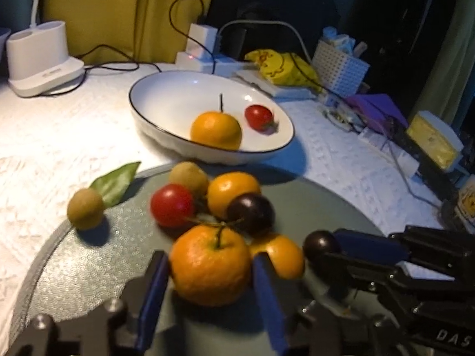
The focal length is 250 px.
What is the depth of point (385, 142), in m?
0.341
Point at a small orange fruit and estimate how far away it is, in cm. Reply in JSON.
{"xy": [209, 260], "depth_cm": 11.0}
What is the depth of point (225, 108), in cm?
29.3
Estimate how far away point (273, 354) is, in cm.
11.5
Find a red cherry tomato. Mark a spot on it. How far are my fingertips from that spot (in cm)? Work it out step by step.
Where the fingertips would meet: pixel (208, 262), depth ~ 13.1 cm
Red cherry tomato: pixel (171, 203), depth ~ 14.5 cm
Forward = object depth - fingertip depth = 14.5 - 13.1 = 1.4 cm
Right of the fingertips ~ -2.2 cm
Down from the fingertips ~ -3.1 cm
Total distance = sqrt(forward**2 + right**2 + down**2) = sqrt(1.4**2 + (-2.2)**2 + (-3.1)**2) = 4.1 cm
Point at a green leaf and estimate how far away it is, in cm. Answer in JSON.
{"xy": [112, 184], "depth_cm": 16.5}
